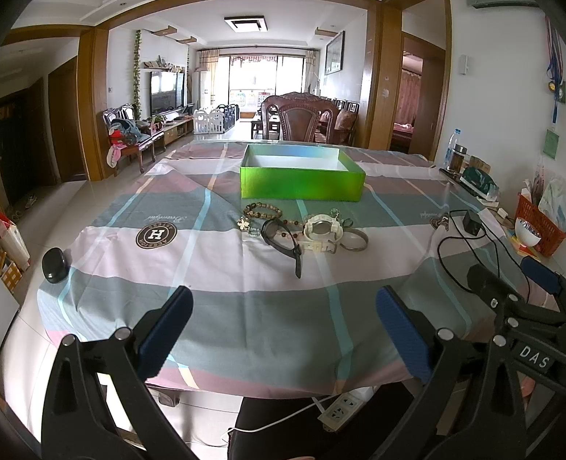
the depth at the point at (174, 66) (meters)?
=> The depth is 3.624 m.
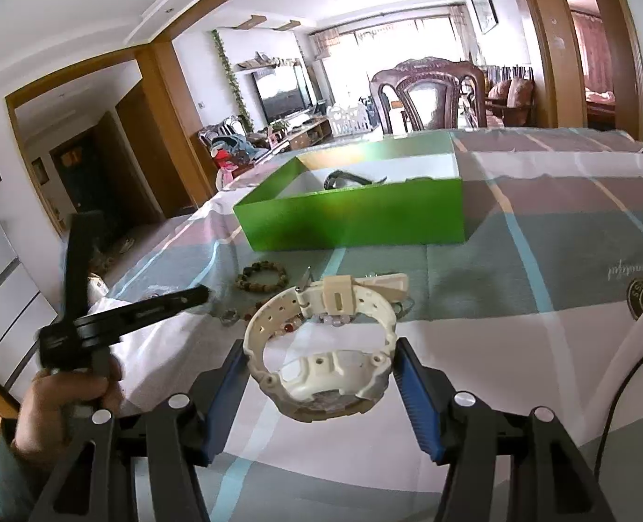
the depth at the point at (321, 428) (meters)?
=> The depth is 0.167 m.
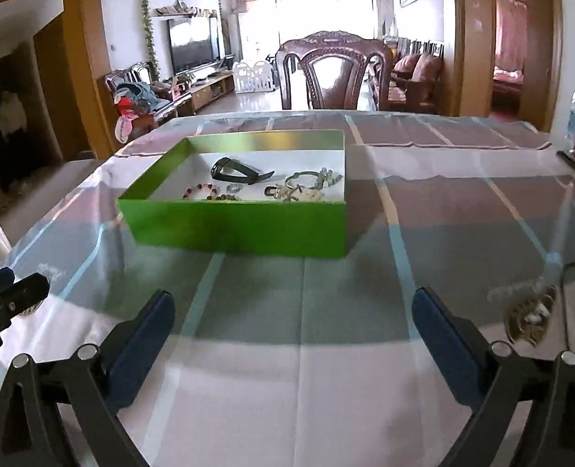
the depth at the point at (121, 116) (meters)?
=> The depth is 2.574 m.
